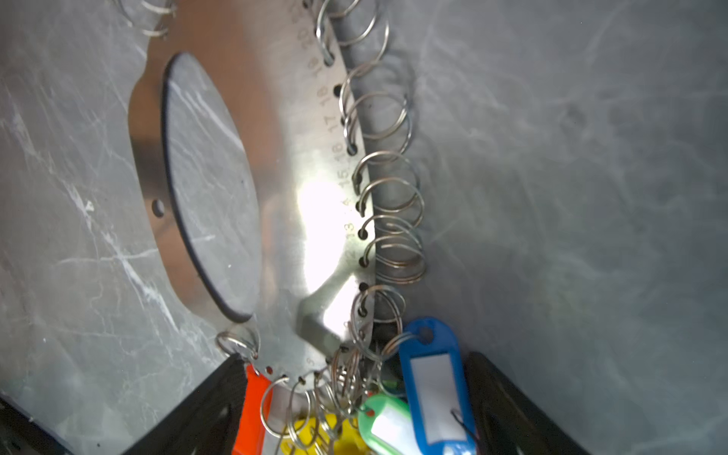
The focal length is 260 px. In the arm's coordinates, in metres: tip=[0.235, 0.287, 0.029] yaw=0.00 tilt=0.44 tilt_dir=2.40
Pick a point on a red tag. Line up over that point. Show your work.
Red tag: at (252, 410)
Where the gripper would land: (356, 356)
Gap right in the image ≈ -0.046 m
Gap up in the image ≈ -0.031 m
Image right, in the arm's axes = (cos(yaw), sin(yaw)) = (cos(0.00), sin(0.00)) = (1.000, 0.000)
Image up, in the arm's axes = (-sin(yaw), cos(yaw)) = (0.000, 1.000)
Move = gap right * image right + gap up * image up = -0.046 * (1.000, 0.000) + (-0.031) * (0.000, 1.000) = (-0.046, -0.031) m
New position = tip + move = (0.235, 0.287) + (-0.046, -0.031) = (0.189, 0.256) m
Distance to move = sqrt((-0.046)^2 + (-0.031)^2) = 0.055 m
Lined up to begin with (within 0.02 m)? 0.055 >= 0.02, so no
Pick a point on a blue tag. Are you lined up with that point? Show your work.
Blue tag: at (433, 386)
Where the gripper would land: (356, 356)
Gap right in the image ≈ 0.029 m
Gap up in the image ≈ 0.000 m
Image right, in the arm's axes = (cos(yaw), sin(yaw)) = (cos(0.00), sin(0.00)) = (1.000, 0.000)
Image up, in the arm's axes = (-sin(yaw), cos(yaw)) = (0.000, 1.000)
Move = gap right * image right + gap up * image up = 0.029 * (1.000, 0.000) + 0.000 * (0.000, 1.000) = (0.029, 0.000) m
New position = tip + move = (0.235, 0.287) + (0.029, 0.000) = (0.264, 0.287) m
Distance to move = sqrt(0.029^2 + 0.000^2) = 0.029 m
Lined up (within 0.02 m)? 0.029 >= 0.02, so no
